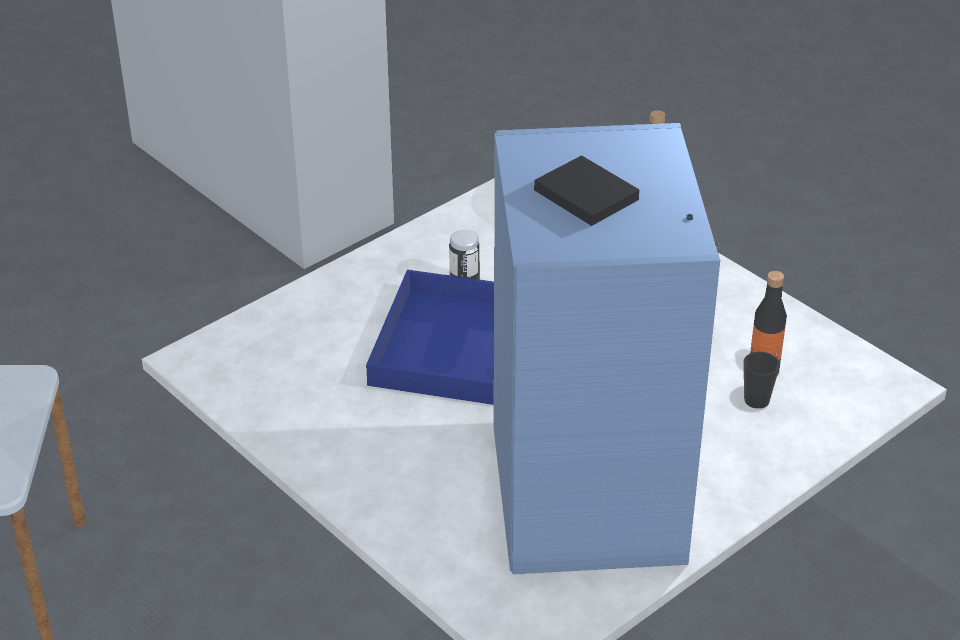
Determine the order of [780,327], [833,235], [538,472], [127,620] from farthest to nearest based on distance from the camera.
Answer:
1. [833,235]
2. [127,620]
3. [780,327]
4. [538,472]

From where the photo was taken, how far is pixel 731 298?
3.604 meters

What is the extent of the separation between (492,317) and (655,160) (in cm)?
81.1

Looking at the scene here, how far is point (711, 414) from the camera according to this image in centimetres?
333.0

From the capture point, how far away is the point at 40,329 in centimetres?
464.1

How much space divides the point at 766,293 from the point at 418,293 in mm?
732

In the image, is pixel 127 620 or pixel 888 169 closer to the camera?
pixel 127 620

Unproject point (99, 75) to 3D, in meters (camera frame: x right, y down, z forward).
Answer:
(-1.216, -0.781, 5.635)

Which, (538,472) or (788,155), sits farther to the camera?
(788,155)

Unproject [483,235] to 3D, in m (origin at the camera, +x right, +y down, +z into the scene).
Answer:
(0.007, -0.181, 3.775)

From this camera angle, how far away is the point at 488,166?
17.156 ft

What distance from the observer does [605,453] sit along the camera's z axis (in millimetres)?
2851

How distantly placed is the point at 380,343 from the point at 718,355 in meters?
0.663

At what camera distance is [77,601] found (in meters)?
3.903

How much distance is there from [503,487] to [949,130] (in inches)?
110.73

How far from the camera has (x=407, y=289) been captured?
141.43 inches

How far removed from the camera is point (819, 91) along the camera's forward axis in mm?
5551
